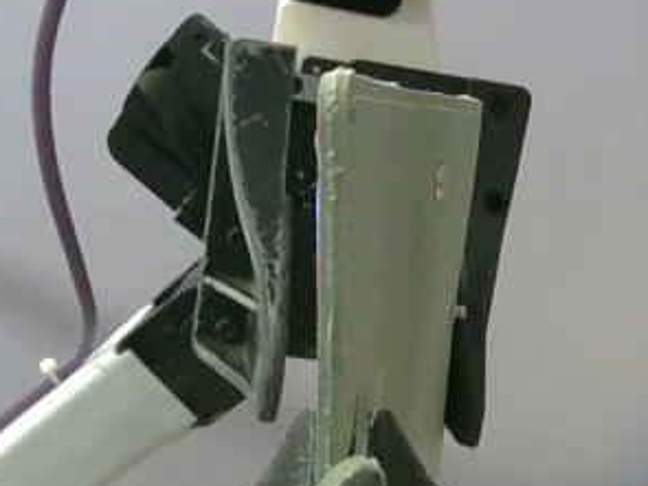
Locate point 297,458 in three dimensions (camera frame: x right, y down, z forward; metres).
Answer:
(-0.004, 0.029, 0.115)

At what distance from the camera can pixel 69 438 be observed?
42.0 centimetres

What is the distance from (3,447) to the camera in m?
0.428

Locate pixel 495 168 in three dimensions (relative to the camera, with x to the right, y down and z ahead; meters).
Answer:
(0.055, -0.023, 0.278)

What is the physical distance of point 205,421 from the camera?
1.341ft

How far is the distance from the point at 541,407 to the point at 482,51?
0.997ft

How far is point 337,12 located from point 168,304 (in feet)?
0.517

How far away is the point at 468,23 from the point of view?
65.3 cm

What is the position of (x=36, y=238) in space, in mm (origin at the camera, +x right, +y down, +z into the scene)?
(-239, -2, 730)

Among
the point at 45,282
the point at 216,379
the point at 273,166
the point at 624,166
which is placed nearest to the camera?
the point at 273,166

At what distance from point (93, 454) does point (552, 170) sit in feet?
1.382

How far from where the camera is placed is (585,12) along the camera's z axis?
0.644 meters

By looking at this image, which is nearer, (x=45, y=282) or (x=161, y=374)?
(x=161, y=374)

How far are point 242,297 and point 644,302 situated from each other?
0.504 m

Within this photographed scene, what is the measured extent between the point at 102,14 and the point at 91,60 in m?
0.036

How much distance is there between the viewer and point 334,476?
4.10 inches

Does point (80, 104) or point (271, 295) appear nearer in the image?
point (271, 295)

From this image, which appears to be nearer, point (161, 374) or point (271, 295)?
point (271, 295)

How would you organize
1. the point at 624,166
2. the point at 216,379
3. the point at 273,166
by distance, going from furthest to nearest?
1. the point at 624,166
2. the point at 216,379
3. the point at 273,166

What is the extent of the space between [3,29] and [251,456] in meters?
0.407

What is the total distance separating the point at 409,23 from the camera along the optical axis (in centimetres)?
30.1

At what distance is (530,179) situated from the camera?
0.682m

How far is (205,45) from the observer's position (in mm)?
364
